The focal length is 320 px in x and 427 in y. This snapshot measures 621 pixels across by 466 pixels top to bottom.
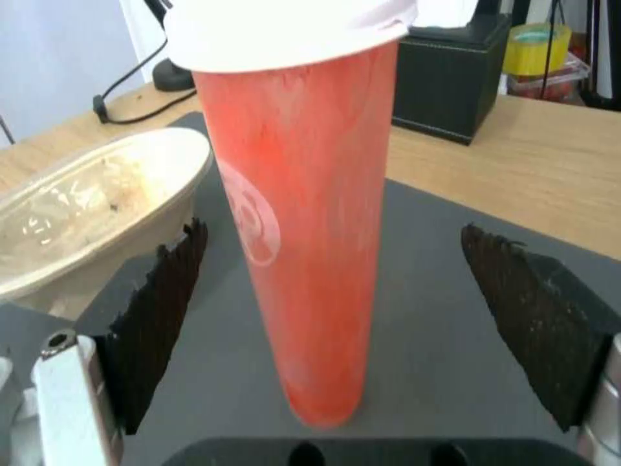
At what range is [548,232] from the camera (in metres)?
0.285

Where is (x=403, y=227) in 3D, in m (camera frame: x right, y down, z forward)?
(0.088, -0.003, 0.301)

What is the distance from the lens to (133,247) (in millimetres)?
239

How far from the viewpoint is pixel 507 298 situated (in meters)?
0.101

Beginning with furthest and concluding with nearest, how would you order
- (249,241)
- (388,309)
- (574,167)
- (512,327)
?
(574,167) > (388,309) > (249,241) > (512,327)

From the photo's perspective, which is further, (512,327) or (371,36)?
(512,327)

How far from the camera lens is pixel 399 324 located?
0.237 metres

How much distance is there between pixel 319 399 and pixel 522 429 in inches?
4.84

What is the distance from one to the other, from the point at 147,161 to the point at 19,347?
15.8cm

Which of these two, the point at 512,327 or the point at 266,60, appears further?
the point at 512,327

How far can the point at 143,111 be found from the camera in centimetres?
56.1

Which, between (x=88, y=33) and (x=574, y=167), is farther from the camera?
(x=88, y=33)

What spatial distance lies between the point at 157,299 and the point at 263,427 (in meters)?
0.136

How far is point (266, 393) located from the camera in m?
0.213

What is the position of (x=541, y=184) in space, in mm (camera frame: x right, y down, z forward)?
(243, -37, 329)

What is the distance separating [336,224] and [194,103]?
542 millimetres

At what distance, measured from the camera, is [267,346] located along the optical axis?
23.5 centimetres

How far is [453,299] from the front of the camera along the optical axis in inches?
9.69

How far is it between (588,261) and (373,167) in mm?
256

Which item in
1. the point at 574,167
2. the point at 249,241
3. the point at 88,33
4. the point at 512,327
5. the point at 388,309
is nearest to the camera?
the point at 512,327

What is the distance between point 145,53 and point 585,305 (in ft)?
3.882

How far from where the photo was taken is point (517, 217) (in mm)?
301

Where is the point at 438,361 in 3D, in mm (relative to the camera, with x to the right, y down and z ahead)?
(87, 67, 216)
